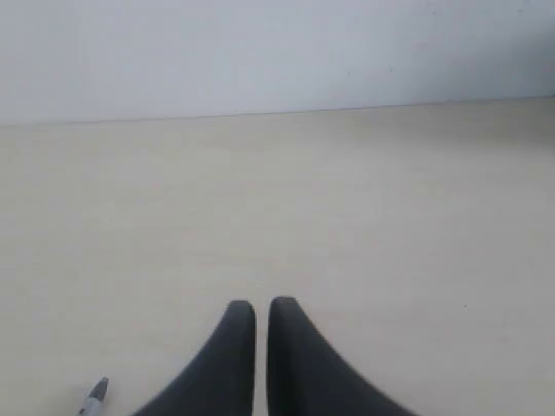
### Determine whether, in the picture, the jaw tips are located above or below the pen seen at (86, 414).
above

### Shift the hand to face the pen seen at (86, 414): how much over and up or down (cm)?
10.9 centimetres to the left / 14.9 centimetres down

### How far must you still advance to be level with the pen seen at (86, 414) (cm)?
15.2 centimetres

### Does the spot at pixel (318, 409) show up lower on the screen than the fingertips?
yes

